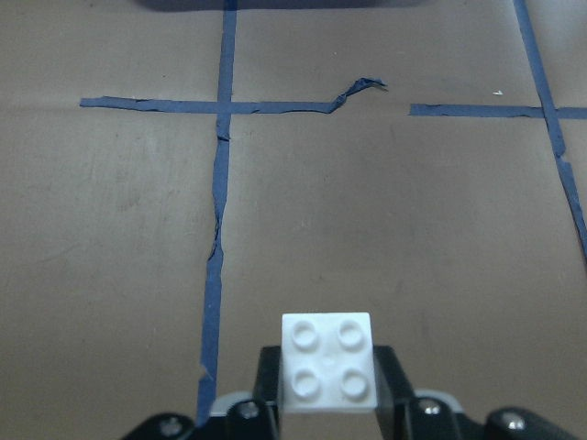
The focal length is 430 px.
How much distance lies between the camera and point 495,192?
0.290 meters

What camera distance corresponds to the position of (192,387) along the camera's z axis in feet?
0.790

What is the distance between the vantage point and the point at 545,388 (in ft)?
0.811

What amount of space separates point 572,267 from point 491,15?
0.212m

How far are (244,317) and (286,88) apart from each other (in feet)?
0.552

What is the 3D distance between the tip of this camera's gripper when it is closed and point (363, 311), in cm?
10.3

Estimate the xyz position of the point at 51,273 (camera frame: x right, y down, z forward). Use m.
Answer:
(-0.149, 0.033, 0.260)

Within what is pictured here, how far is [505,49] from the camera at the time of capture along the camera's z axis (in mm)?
335

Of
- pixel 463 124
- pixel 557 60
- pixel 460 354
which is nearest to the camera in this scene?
pixel 460 354

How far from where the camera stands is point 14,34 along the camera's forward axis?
1.062ft

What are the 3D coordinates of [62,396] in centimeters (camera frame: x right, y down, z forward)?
(-13.0, 9.8, 23.7)

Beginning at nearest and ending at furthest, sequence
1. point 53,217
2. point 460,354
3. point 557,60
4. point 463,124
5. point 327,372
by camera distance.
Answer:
1. point 327,372
2. point 460,354
3. point 53,217
4. point 463,124
5. point 557,60

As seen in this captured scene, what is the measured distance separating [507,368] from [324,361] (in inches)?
6.23

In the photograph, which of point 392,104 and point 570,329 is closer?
point 570,329

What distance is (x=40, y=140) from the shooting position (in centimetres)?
29.2

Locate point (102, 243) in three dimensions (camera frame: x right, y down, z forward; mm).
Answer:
(-121, 15, 268)

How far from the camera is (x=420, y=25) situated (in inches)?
13.42

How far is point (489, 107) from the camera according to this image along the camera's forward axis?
12.39 inches

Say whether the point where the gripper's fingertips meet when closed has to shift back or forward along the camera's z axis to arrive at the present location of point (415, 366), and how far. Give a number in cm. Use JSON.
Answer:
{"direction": "forward", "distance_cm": 8.9}

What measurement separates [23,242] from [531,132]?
35.3 centimetres

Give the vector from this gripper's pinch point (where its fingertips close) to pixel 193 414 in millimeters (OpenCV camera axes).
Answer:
(-68, 50, 76)

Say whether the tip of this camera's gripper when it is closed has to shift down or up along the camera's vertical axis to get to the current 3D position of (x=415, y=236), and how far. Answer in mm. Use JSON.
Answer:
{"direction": "up", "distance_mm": 47}

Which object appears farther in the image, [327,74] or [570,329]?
[327,74]

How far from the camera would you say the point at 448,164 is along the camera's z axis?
29.7cm

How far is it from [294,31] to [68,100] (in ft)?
0.577

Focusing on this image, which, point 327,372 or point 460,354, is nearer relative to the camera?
point 327,372

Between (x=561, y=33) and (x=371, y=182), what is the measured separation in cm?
21.4
